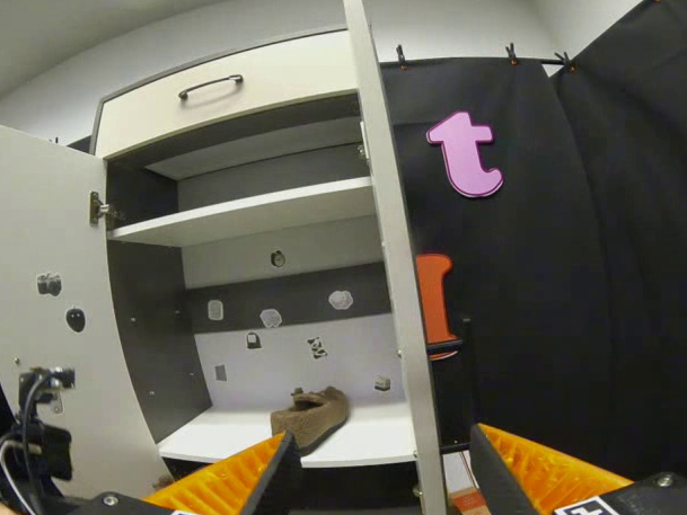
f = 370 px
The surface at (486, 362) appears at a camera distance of 79.2 centimetres.
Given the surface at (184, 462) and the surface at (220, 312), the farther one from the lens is the surface at (220, 312).
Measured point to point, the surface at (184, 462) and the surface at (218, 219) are 55.0 centimetres apart.
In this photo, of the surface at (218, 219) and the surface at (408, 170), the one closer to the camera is the surface at (218, 219).
